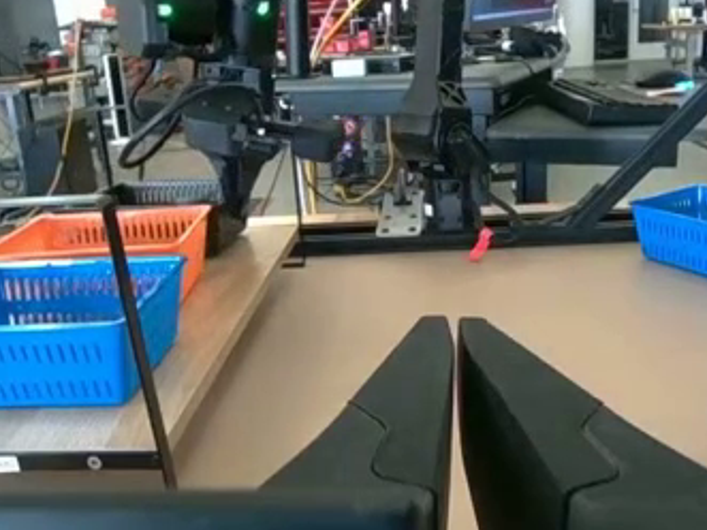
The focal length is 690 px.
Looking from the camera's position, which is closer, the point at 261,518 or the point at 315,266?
the point at 261,518

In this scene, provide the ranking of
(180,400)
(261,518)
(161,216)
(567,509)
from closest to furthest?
(261,518) < (567,509) < (180,400) < (161,216)

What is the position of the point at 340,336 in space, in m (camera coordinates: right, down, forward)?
(-0.010, 0.061, 0.598)

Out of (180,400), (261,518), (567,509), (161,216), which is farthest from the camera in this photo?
(161,216)

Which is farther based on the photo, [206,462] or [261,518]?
[206,462]

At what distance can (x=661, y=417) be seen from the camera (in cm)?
44.5

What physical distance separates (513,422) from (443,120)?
65.5 centimetres

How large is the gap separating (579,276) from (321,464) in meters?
0.648

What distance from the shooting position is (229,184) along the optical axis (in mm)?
641

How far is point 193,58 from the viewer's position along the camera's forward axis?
1.853 ft

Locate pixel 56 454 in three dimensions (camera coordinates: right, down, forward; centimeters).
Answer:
(-15.8, 10.0, 38.2)

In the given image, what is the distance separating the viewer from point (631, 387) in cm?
48.0

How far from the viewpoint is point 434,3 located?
0.663m

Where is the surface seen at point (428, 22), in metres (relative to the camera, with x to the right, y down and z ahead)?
(0.075, -0.241, 0.673)

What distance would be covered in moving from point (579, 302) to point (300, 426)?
0.288 meters

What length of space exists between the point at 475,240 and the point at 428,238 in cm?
5.2

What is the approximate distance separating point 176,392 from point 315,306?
24.4cm

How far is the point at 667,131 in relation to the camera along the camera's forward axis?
0.722m

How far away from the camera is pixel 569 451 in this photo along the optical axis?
64 mm

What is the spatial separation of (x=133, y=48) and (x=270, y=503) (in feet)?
1.790

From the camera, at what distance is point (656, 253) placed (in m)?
0.682

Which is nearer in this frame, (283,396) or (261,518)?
(261,518)

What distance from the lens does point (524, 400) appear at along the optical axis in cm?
7.5
